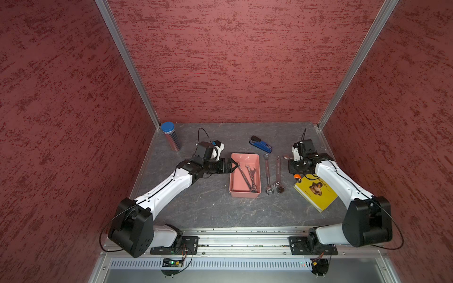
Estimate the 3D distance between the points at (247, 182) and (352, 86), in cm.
80.3
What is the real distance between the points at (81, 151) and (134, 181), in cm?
41.4
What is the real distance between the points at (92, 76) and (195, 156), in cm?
52.9
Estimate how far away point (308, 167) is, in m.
0.644
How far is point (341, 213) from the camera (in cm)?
85.6
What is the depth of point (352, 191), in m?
0.472
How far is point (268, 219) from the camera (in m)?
0.832
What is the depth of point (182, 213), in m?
0.845
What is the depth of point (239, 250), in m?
0.746
